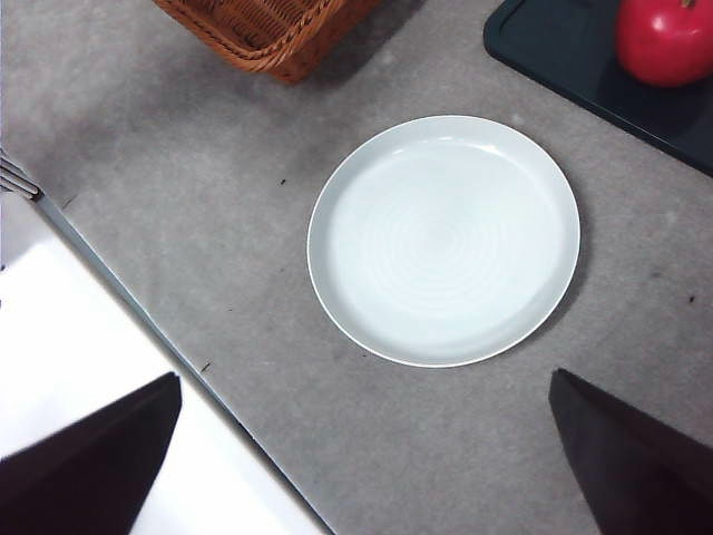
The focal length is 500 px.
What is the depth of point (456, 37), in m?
0.418
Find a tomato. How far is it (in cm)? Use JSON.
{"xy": [667, 38], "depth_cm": 30.4}
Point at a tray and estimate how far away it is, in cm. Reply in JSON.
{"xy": [557, 57], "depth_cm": 38.2}
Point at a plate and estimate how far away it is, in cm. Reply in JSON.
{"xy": [445, 239], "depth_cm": 35.9}
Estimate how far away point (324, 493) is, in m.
0.327
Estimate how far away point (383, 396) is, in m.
0.337
